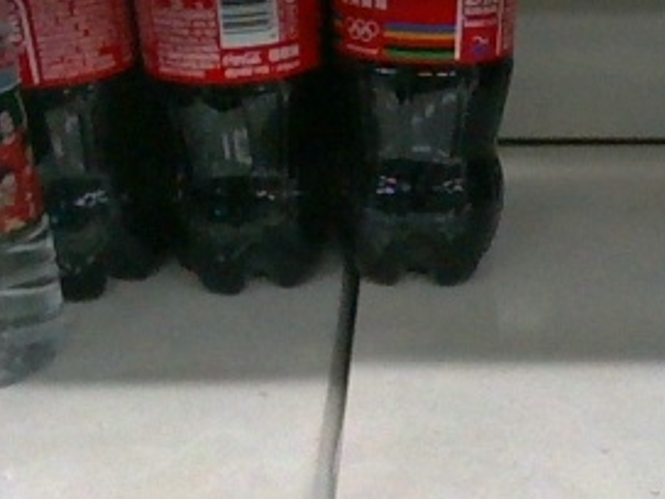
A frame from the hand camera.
Question: How far do you reckon the point at column 130, row 192 is from the point at column 419, row 165 (centimeters)? Leave out the unit.
Answer: 13.1

Question: the point at column 196, row 417 further than 20 centimetres from cam
Return a boolean.
Answer: True

Question: What's the range from the camera to the point at column 199, row 328 (centimeters)? Leave out the unit.
Answer: 43.5

Question: Give the 3D distance separating the point at column 196, row 417 and the point at column 497, row 380. Use centimeters. Leave out the unit.
Answer: 11.7

Question: From this vantage point, how far off is the point at column 292, row 243 (centimeters)? Leave out the unit.
Answer: 45.2

Question: For this image, is the camera closer to the point at column 130, row 192 or not, when compared with the point at column 497, row 380? Return a boolean.
Answer: False

Question: the depth at the point at column 419, row 165 (centimeters)? Leave out the unit.
Answer: 42.2

